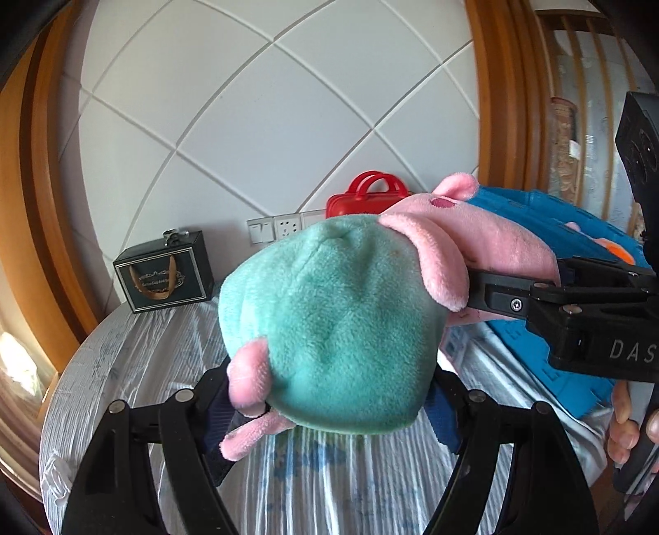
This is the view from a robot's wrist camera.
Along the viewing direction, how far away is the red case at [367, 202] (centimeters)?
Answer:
63.0 cm
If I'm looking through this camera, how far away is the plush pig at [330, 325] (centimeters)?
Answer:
7.4 cm
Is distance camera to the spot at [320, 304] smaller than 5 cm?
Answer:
no
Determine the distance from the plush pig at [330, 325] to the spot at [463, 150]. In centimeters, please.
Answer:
103.1 cm
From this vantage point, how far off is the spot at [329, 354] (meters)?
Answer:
0.072 m
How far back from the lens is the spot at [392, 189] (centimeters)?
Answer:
71.0 cm
